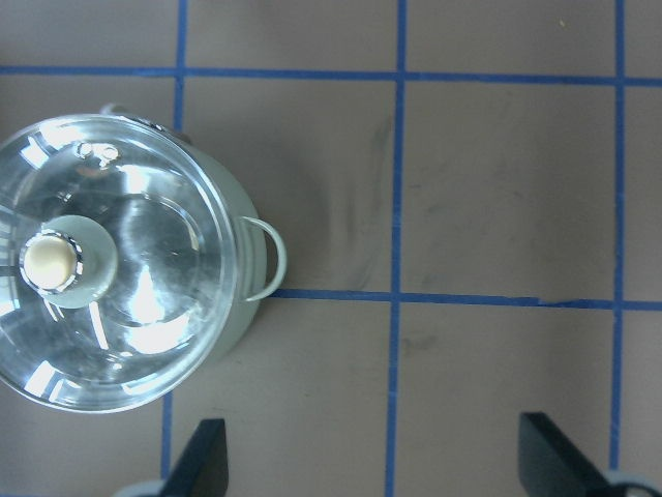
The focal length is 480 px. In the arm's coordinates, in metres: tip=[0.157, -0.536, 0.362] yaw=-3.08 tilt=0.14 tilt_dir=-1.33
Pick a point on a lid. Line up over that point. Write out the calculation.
Lid: at (118, 253)
Where the gripper would land: (355, 318)
Error right in the picture: about -0.196 m
Error up in the picture: about 0.069 m
Picture right, in the arm's axes = (cos(yaw), sin(yaw)) = (cos(-3.08), sin(-3.08)) = (-0.998, -0.062)
Picture up, in the arm's axes = (-sin(yaw), cos(yaw)) = (0.062, -0.998)
Move = error right * picture right + error up * picture up = -0.196 * (-0.998, -0.062) + 0.069 * (0.062, -0.998) = (0.200, -0.057) m
Goal = tip + move = (0.157, -0.536) + (0.200, -0.057) = (0.357, -0.593) m
Distance to move = sqrt(0.200^2 + (-0.057)^2) = 0.208 m
Already lined up (within 0.02 m)? 0.208 >= 0.02, so no
